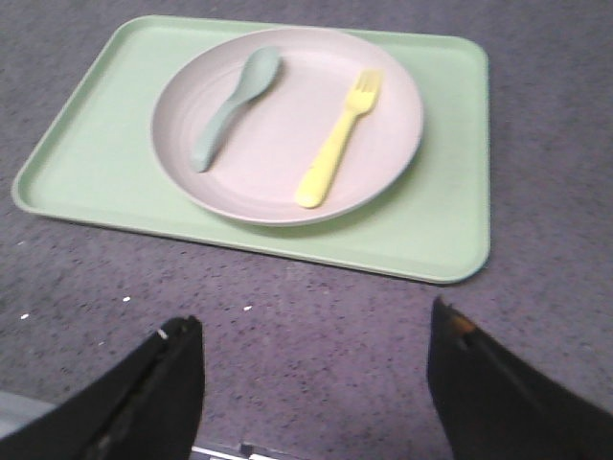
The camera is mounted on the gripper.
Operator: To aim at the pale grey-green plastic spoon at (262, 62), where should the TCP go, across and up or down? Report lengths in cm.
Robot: Left: 4.4 cm; up: 5.2 cm.
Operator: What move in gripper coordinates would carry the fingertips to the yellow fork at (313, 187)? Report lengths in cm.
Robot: Right: 0.3 cm; down: 3.5 cm; forward: 25.4 cm.
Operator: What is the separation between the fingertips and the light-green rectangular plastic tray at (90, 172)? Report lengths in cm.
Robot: 35.2 cm.
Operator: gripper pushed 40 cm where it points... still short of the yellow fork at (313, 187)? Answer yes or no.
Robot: No.
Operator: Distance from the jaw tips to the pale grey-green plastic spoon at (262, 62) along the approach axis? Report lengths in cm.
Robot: 37.4 cm.
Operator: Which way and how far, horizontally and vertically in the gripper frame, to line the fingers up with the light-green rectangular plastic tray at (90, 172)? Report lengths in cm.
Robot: Left: 18.8 cm; down: 3.4 cm.
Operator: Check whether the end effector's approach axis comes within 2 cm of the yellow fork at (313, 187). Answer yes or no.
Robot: No.
